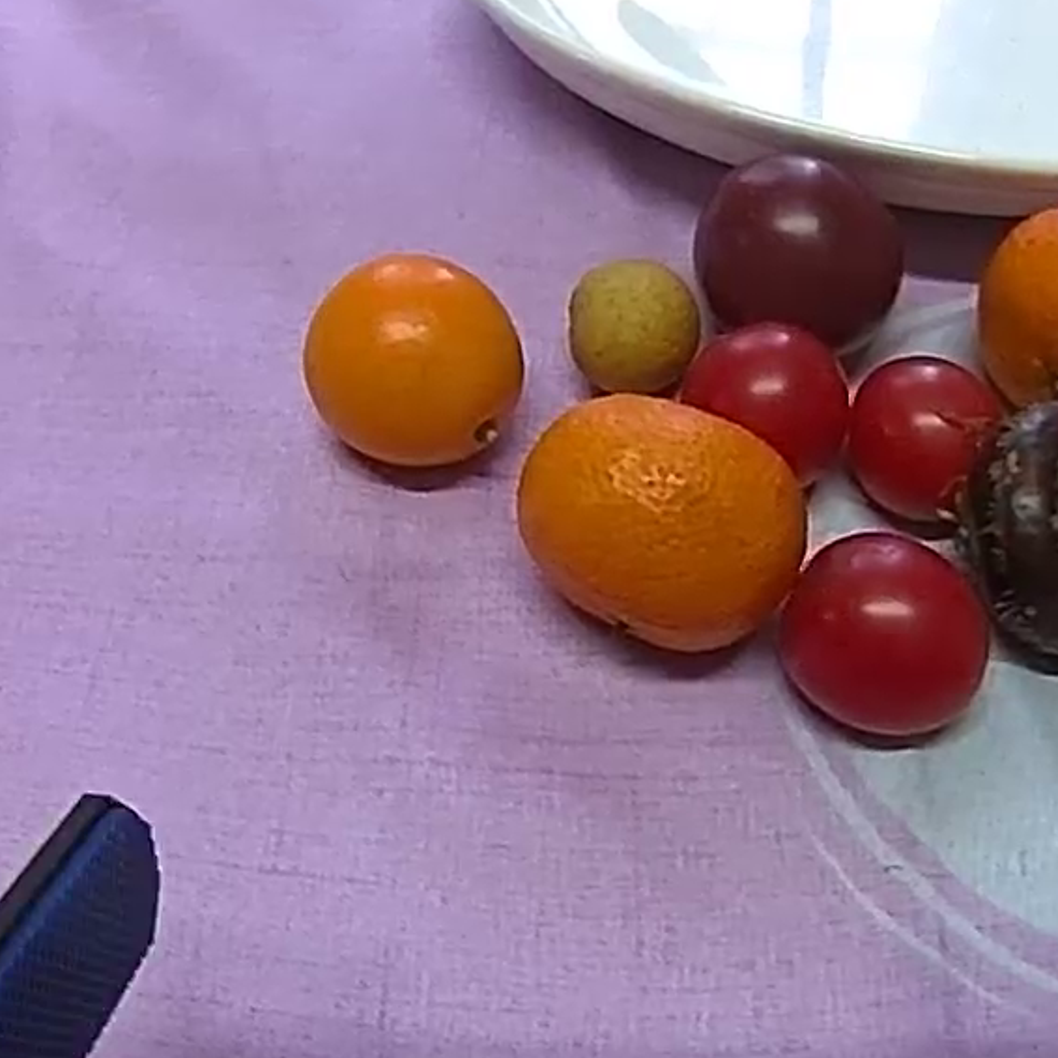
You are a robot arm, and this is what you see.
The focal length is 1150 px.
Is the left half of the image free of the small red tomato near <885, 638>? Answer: yes
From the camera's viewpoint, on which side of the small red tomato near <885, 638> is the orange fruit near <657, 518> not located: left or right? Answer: right
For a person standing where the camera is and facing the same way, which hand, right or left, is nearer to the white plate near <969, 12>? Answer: right
